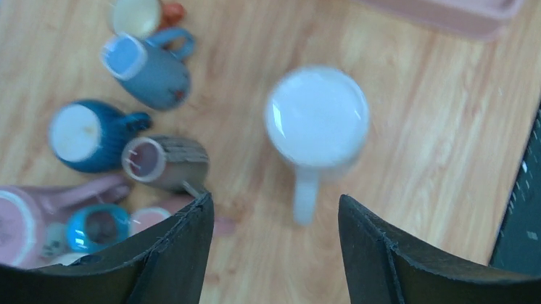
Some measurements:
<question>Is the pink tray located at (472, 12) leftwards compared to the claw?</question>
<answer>No.</answer>
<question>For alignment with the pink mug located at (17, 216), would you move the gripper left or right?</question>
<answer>Left.</answer>
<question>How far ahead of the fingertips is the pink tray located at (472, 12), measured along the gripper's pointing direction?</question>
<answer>236 mm.</answer>
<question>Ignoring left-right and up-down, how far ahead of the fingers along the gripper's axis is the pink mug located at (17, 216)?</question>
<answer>58 mm.</answer>
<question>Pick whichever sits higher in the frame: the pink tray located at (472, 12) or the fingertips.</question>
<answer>The pink tray located at (472, 12).</answer>
